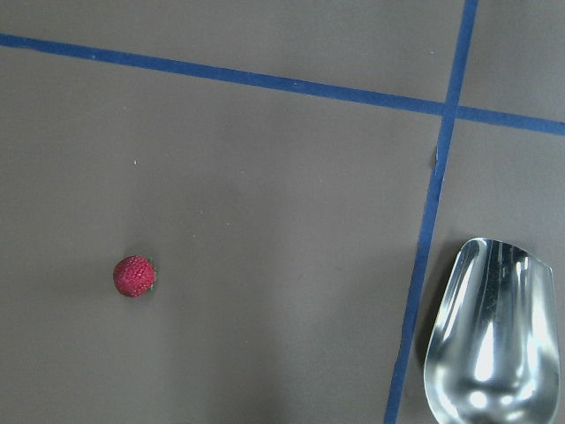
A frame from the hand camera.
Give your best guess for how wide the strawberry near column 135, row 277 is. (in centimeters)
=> roughly 3.1 cm
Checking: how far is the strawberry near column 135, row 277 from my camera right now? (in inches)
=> roughly 12.2 in
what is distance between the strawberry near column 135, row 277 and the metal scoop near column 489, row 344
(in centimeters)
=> roughly 27.4 cm
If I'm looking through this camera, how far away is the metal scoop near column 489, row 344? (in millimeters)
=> roughly 310 mm
